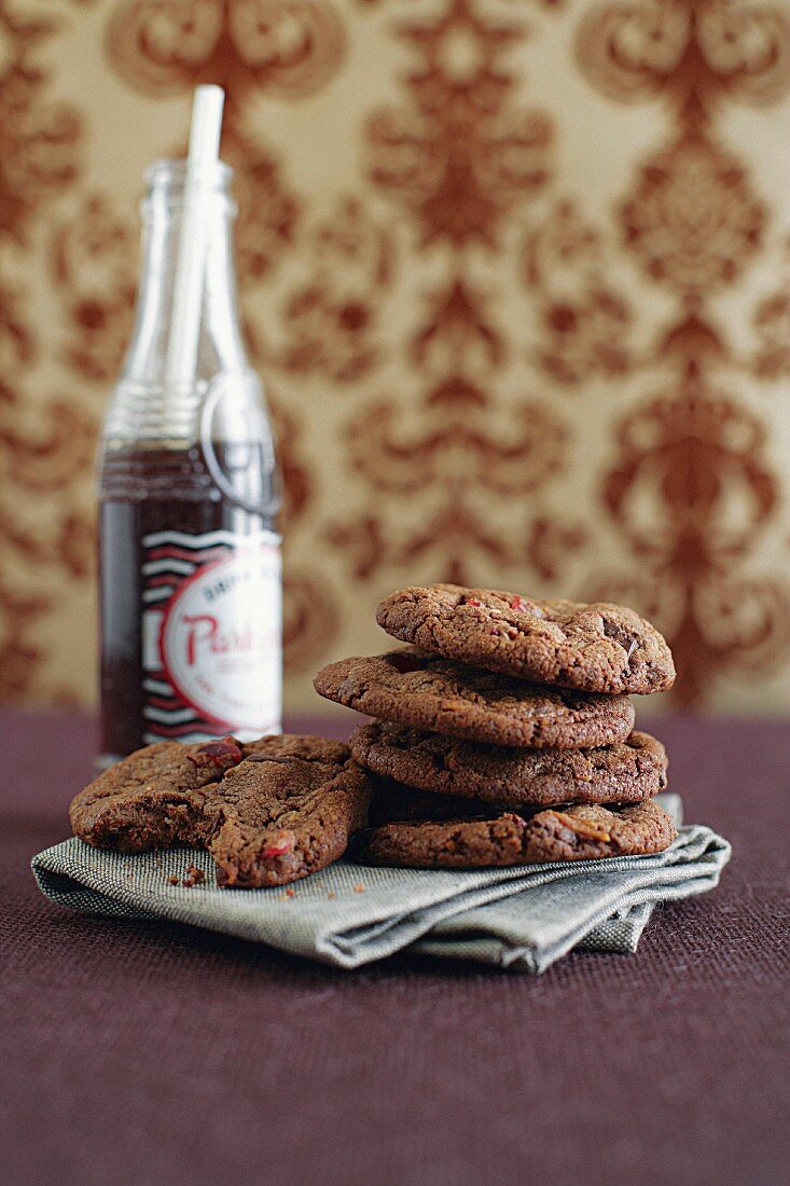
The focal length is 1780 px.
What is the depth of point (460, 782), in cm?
46.1
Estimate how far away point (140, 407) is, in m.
0.628
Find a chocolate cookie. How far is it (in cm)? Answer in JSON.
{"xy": [521, 838], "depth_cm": 45.8}
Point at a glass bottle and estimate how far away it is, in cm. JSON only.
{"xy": [189, 512], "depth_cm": 59.6}
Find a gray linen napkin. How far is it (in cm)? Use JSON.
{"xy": [402, 899], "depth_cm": 44.0}
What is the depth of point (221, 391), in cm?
63.5
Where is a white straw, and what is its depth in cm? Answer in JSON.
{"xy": [195, 236], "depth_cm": 62.6}
